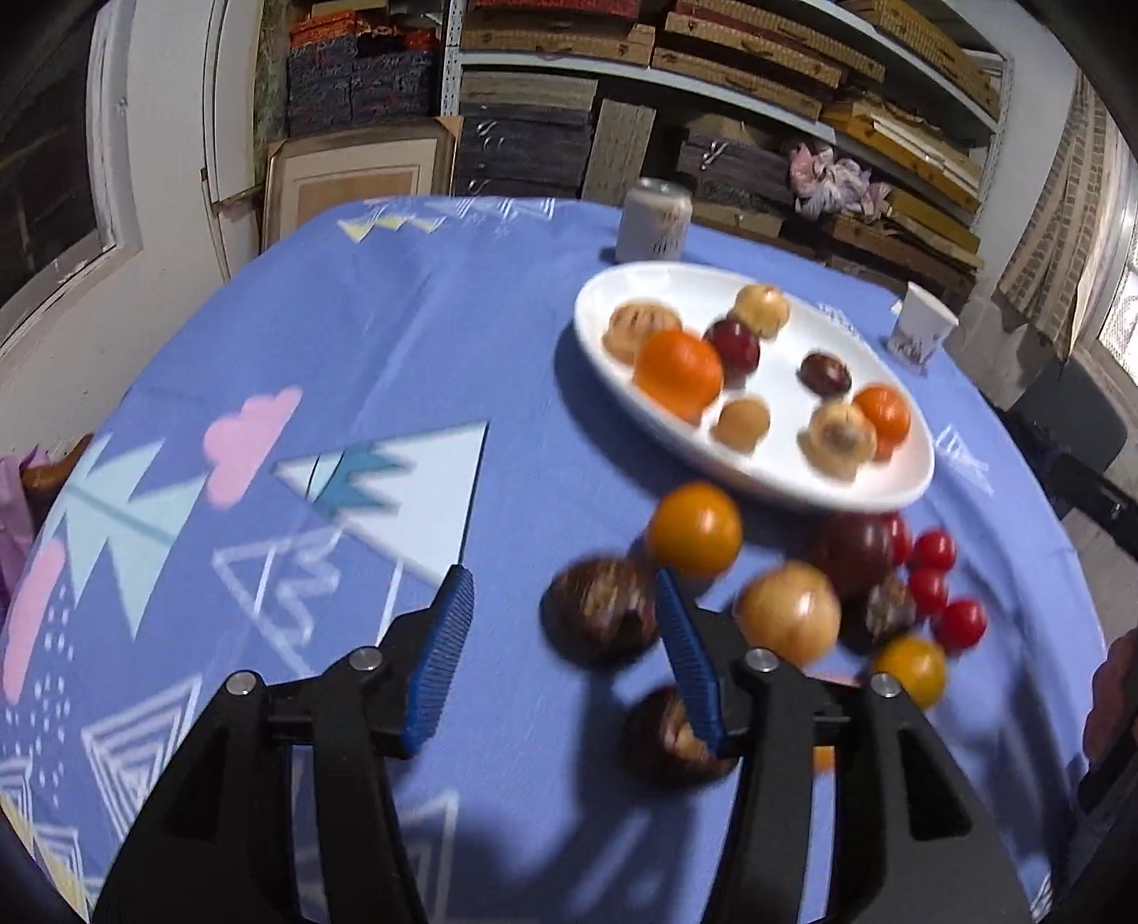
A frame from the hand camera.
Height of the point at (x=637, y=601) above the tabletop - 2 centimeters
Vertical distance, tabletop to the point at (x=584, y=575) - 2 centimeters
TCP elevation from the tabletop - 3 centimeters
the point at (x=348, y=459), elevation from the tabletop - 0 centimeters
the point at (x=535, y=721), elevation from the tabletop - 0 centimeters
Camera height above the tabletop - 15 centimeters
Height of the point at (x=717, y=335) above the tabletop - 4 centimeters
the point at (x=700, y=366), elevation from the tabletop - 4 centimeters
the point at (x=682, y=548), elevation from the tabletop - 3 centimeters
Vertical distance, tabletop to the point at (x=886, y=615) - 2 centimeters
